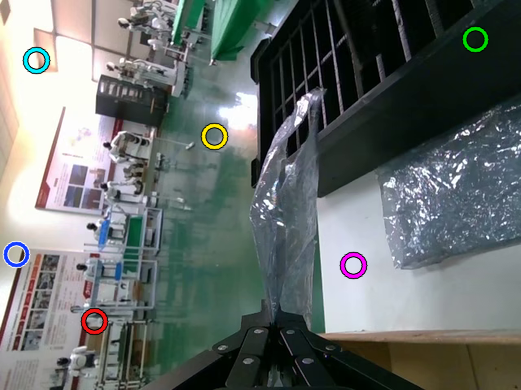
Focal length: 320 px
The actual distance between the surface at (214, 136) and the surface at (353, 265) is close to 13.4 feet.
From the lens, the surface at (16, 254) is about 20.9 feet away.
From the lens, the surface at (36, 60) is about 23.5 feet away.
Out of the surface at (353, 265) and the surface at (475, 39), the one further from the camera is the surface at (353, 265).
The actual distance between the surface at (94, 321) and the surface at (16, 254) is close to 7.0 feet.
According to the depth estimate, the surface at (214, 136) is 14.7 feet from the camera.
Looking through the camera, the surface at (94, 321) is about 20.2 feet away.
